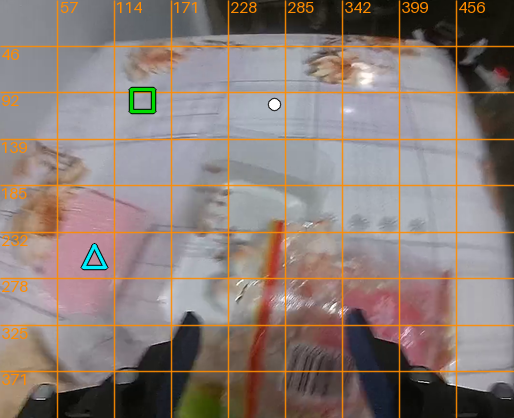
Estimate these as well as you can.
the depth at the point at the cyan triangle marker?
Roughly 221 millimetres.
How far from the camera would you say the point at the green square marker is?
Roughly 316 millimetres.
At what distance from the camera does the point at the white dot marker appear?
Roughly 276 millimetres.
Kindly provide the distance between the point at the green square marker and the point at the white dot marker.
Roughly 159 millimetres.
